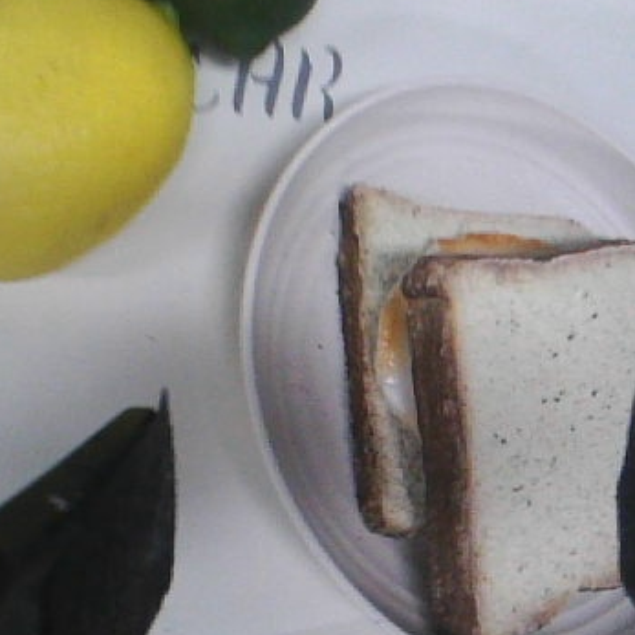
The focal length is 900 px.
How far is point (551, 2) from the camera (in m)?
0.385
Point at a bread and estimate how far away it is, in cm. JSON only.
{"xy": [537, 352], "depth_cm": 26.0}
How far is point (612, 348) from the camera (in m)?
0.276
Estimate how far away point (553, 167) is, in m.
0.357
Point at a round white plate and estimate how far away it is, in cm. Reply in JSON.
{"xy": [473, 147], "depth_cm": 34.0}
